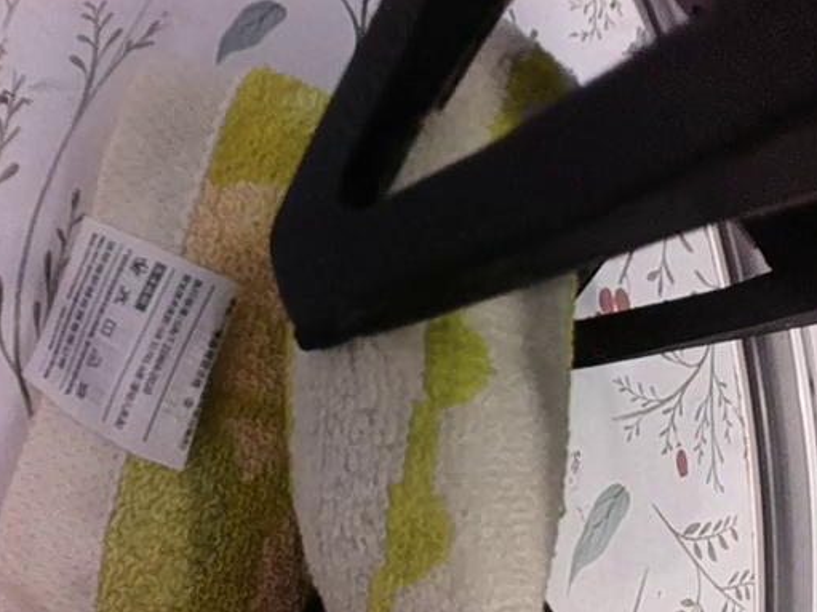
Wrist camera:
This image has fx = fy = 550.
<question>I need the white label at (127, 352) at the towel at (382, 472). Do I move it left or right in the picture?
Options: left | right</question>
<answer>right</answer>
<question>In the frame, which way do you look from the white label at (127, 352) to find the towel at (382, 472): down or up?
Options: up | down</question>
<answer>down</answer>
